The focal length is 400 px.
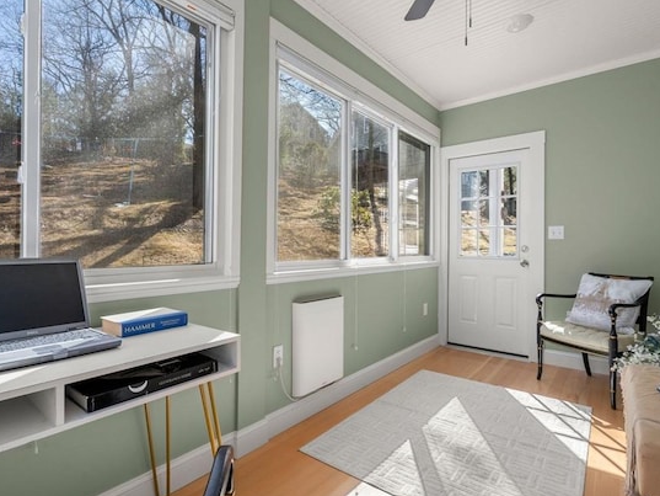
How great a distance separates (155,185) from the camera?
1.79 m

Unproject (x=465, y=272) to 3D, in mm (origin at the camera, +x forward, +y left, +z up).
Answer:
(4114, -1379, -248)

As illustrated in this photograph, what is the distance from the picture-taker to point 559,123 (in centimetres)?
356

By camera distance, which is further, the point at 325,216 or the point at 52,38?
the point at 325,216

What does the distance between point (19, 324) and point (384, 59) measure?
299 centimetres

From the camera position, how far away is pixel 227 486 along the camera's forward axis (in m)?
0.57

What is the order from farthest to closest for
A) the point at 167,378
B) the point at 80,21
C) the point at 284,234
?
the point at 284,234 > the point at 80,21 > the point at 167,378

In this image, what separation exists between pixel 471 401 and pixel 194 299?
1.99 metres

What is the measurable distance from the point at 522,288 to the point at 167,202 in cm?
325

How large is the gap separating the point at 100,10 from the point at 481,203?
3.50 metres

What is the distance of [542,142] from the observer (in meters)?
3.63

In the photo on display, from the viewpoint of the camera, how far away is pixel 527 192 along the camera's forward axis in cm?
373

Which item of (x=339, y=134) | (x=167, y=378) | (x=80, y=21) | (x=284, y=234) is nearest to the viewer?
(x=167, y=378)

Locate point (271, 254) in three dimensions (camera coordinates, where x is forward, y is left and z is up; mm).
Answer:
(2229, 333, -33)

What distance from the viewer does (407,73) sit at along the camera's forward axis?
137 inches

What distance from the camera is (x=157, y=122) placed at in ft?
5.89

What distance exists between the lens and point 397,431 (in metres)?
2.30

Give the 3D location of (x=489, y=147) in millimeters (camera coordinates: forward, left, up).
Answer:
(3909, -1554, 985)

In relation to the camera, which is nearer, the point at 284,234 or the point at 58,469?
the point at 58,469

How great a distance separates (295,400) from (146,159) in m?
1.59

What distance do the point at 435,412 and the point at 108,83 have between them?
8.27ft

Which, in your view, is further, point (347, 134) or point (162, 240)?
point (347, 134)

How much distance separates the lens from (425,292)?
4.00m
